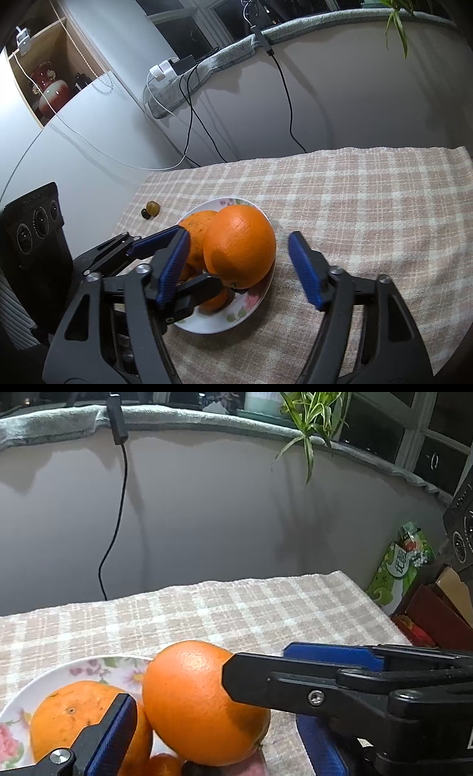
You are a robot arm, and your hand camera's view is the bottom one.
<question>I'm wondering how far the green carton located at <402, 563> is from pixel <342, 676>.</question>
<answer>roughly 30.4 inches</answer>
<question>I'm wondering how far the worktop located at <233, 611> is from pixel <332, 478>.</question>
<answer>roughly 15.0 inches</answer>
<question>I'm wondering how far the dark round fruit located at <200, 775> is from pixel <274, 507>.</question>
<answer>roughly 18.3 inches</answer>
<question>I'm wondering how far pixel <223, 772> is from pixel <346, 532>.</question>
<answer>roughly 24.2 inches</answer>
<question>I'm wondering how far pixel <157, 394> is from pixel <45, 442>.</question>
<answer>roughly 33.5 inches</answer>
